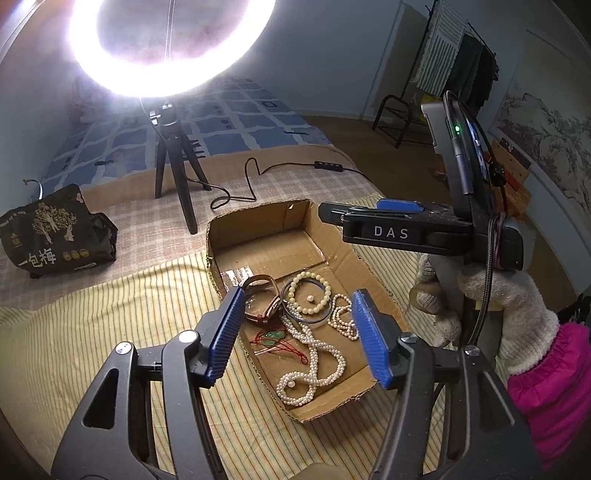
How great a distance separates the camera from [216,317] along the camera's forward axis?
9.1cm

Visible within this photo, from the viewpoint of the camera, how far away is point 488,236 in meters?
0.099

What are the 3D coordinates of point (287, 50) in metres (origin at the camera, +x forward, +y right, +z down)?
(1.214, -0.060, -1.339)

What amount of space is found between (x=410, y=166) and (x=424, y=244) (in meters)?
1.660

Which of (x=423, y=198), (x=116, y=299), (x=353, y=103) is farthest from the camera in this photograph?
(x=353, y=103)

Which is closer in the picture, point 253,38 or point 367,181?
point 253,38

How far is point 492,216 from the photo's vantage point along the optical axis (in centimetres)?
9.9

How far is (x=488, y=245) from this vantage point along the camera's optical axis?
9.8 centimetres

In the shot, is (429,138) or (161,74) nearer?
(161,74)

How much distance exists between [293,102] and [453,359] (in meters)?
1.917

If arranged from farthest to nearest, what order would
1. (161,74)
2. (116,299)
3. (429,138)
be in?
(429,138) → (116,299) → (161,74)

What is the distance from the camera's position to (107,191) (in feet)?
1.199

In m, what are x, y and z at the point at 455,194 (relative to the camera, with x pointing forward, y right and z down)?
(0.118, 0.102, -0.028)

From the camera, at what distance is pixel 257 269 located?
12.58 inches

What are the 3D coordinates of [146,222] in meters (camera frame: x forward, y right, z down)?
(0.342, -0.262, -0.030)

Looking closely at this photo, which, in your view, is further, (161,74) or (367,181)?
(367,181)

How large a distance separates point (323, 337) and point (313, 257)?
12.5cm

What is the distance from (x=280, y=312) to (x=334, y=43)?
190.0 centimetres

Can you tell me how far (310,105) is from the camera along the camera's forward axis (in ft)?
5.512

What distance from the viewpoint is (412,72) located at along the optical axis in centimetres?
127.1

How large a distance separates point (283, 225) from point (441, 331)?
27.6 centimetres

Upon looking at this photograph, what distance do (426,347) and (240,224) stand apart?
29.1cm

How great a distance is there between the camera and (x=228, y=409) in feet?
0.653
